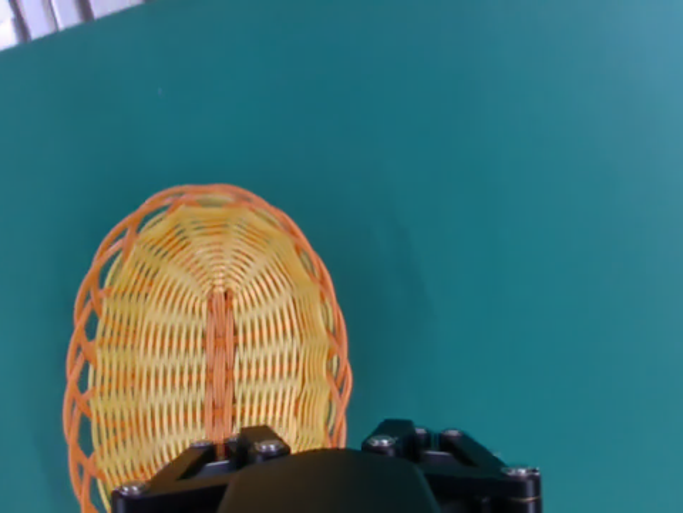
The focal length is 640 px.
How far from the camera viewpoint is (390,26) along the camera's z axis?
1.273 ft

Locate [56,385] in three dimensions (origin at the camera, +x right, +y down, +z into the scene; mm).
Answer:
(-169, 76, 379)

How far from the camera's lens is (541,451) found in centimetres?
37.2

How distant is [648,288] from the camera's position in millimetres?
377

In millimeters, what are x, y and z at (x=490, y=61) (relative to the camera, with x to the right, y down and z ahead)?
(88, -115, 386)

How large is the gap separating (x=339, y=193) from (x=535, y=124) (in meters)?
0.123

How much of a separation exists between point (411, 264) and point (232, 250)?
0.105 meters

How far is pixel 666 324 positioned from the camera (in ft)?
1.232

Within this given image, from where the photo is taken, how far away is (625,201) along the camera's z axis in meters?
0.380

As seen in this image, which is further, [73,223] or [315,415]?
[73,223]

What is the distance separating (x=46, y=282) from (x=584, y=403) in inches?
12.76

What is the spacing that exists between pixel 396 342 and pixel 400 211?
7.7cm

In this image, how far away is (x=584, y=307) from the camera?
0.377 meters

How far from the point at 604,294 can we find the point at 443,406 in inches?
4.49

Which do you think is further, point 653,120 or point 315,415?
point 653,120

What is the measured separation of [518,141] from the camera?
38.3cm

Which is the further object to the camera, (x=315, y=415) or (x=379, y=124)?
(x=379, y=124)

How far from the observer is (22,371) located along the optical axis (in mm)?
380

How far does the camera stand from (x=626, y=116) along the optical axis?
383 millimetres

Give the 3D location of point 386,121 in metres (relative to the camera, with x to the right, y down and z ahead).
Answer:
(0.027, -0.080, 0.385)

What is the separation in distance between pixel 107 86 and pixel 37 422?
20.4cm
